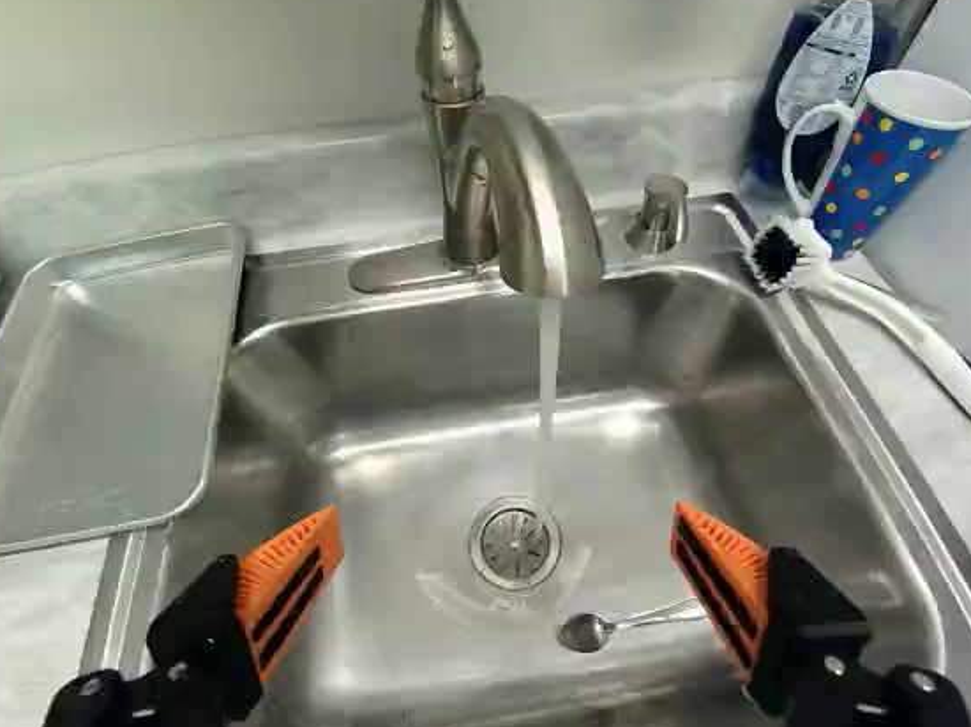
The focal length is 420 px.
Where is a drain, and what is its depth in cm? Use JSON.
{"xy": [516, 544], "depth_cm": 51.9}
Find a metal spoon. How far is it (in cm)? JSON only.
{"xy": [587, 632], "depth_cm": 46.7}
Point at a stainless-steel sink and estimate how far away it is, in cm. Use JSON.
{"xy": [451, 690], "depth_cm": 44.5}
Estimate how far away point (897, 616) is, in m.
0.297
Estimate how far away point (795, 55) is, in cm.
36.5
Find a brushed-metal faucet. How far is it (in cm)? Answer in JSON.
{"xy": [530, 187], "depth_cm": 19.2}
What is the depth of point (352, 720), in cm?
43.2
